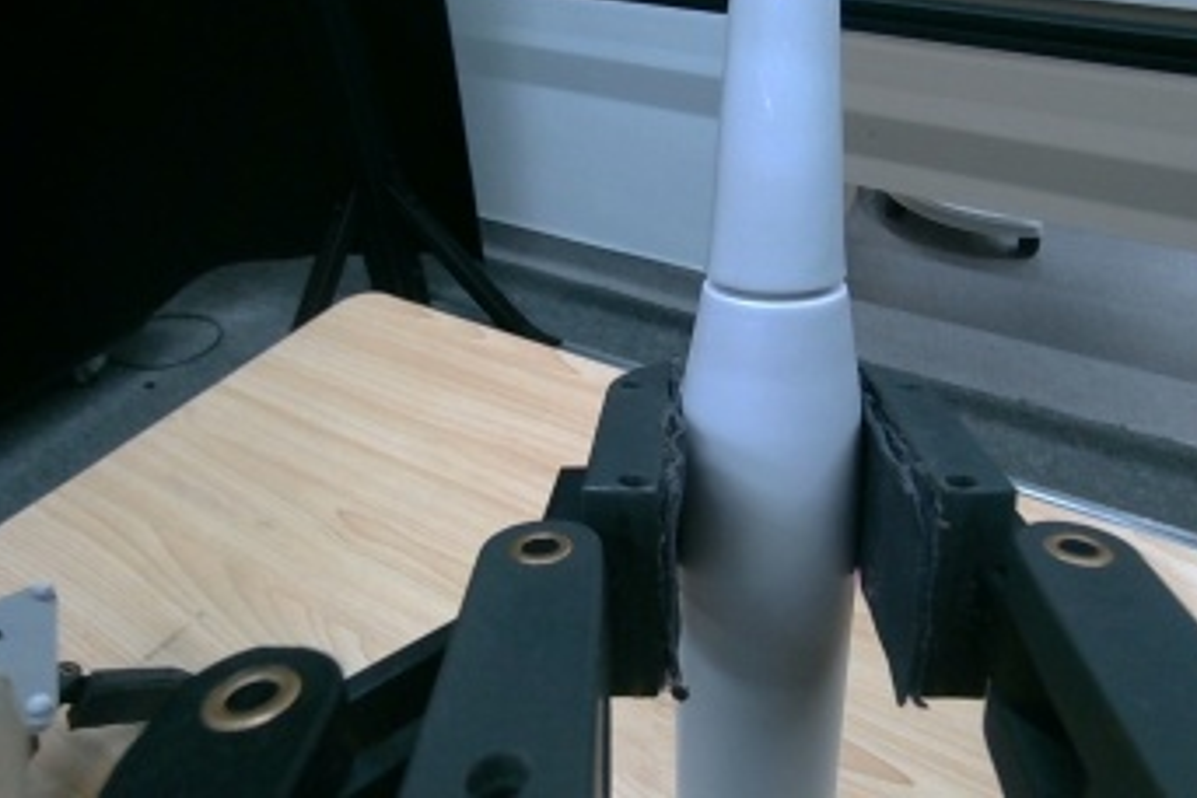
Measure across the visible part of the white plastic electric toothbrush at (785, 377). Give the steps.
Physical size ≈ 2.1 cm
Edge pixels: (684, 376), (859, 379)
Size in the image = sqrt((859 - 684)^2 + (379 - 376)^2) = 175 px
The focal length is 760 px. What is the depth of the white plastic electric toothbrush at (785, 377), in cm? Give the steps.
Distance from the camera = focal length * physical size / size in the image = 760 * 2.1 / 175 = 9.1 cm
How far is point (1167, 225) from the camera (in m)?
1.168
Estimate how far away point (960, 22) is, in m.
0.865
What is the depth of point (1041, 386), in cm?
137.9
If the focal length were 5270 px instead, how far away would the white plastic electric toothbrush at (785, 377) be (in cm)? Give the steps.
Distance from the camera = focal length * physical size / size in the image = 5270 * 2.1 / 175 = 63.2 cm
